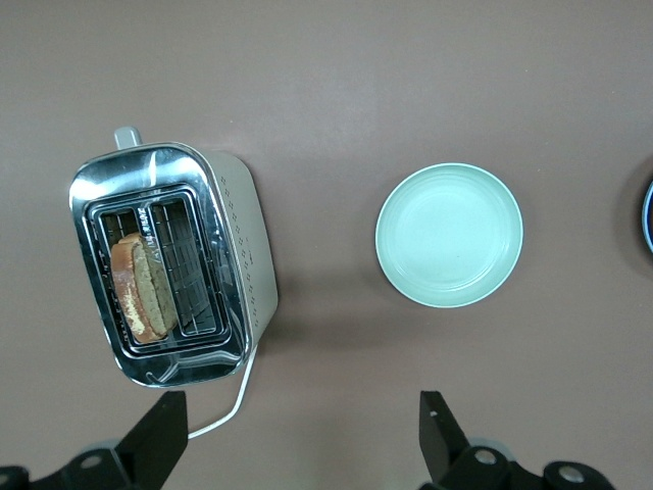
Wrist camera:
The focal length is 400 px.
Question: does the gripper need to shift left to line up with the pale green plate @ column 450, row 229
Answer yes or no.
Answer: no

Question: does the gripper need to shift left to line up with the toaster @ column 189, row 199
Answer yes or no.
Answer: yes

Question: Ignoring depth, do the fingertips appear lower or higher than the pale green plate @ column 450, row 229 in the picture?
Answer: lower

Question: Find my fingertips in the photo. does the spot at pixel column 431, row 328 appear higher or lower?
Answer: higher

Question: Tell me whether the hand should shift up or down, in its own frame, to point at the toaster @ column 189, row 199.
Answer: up

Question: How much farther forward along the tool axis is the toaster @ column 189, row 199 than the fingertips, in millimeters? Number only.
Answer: 224

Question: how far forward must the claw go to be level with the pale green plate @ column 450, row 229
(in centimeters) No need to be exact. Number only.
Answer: 39

